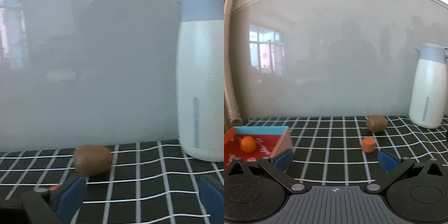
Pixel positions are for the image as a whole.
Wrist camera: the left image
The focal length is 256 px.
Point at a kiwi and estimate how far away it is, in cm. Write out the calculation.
Location: (94, 158)
Opposite edges: (73, 160), (112, 160)
Apparent size = 112 - 73 = 39 px
Real size ≈ 5.8 cm
Depth = focal length × real size / apparent size = 256 × 5.8 / 39 = 38.1 cm
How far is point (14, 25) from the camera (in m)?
0.437
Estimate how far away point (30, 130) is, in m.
0.498
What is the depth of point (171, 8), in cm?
42.8
